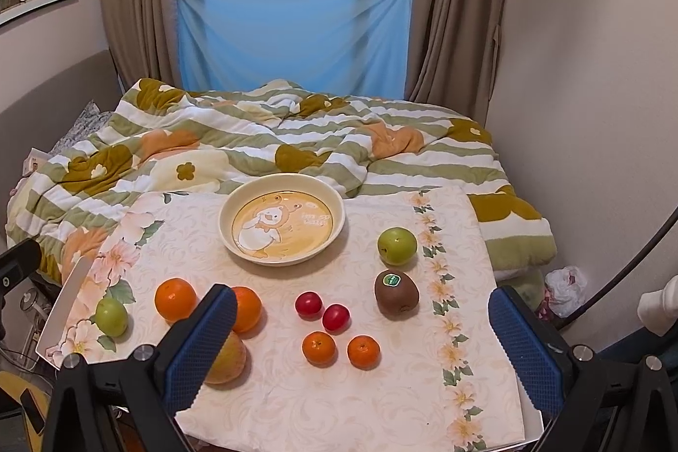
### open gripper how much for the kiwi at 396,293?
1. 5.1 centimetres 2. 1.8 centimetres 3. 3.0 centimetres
1.

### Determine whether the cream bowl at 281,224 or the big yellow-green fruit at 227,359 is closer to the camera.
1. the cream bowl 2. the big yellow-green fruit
2.

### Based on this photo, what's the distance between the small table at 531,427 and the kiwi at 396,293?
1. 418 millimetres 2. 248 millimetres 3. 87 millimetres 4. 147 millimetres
2.

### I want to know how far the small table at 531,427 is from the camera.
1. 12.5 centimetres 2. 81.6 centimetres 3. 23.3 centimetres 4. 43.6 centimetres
3.

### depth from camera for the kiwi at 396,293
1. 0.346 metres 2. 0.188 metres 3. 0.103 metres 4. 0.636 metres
1.

